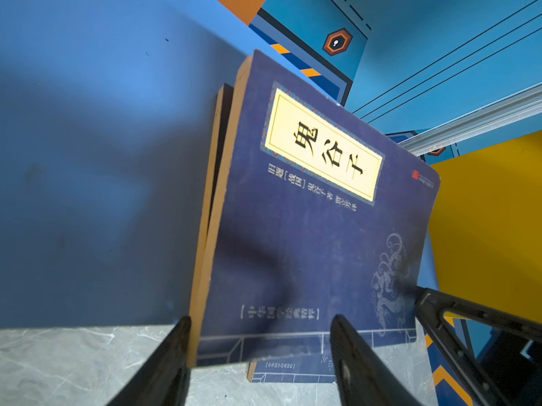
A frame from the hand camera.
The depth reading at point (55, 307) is 8 cm.
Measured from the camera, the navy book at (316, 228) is 12 cm away.
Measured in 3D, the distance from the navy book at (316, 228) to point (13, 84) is 14 cm.
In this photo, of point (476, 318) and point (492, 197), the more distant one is point (492, 197).
